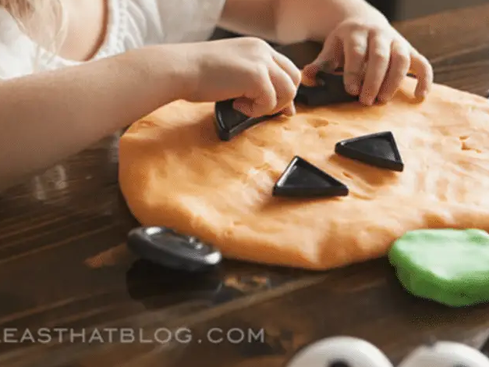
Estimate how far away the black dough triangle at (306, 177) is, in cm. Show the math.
Opposite edges: (272, 189), (348, 189)
Real size ≈ 5.5 cm
Size in the image = 348 - 272 = 76 px
Focal length ≈ 880 px
Distance = focal length * real size / size in the image = 880 * 5.5 / 76 = 63.7 cm
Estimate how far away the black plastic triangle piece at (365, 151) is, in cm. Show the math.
Opposite edges: (334, 147), (403, 162)
Real size ≈ 5.5 cm
Size in the image = sqrt((403 - 334)^2 + (162 - 147)^2) = 71 px
Distance = focal length * real size / size in the image = 880 * 5.5 / 71 = 68.2 cm
